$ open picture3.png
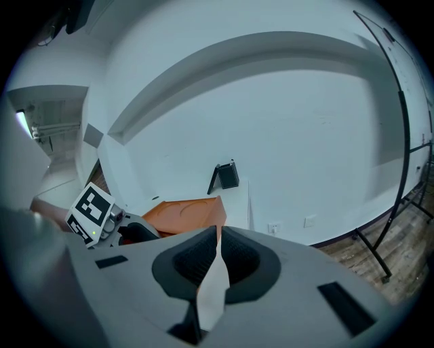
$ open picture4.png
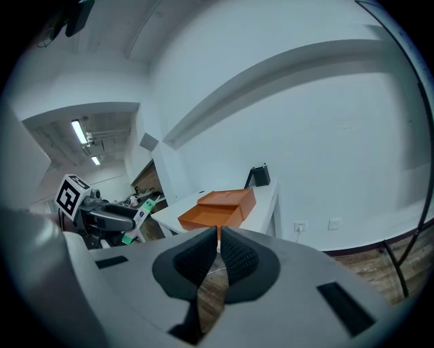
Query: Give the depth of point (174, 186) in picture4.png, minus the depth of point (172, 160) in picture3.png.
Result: 23.5 inches
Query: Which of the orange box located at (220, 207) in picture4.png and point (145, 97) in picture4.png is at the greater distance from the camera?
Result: point (145, 97) in picture4.png
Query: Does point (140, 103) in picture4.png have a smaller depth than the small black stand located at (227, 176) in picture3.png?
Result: no
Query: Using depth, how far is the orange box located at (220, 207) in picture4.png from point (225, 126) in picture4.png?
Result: 29.3 inches
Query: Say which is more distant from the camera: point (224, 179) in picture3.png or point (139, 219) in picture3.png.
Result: point (224, 179) in picture3.png
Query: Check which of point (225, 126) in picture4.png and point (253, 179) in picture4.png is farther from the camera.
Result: point (225, 126) in picture4.png
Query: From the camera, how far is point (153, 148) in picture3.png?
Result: 31.8 inches
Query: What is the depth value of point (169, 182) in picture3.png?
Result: 33.3 inches
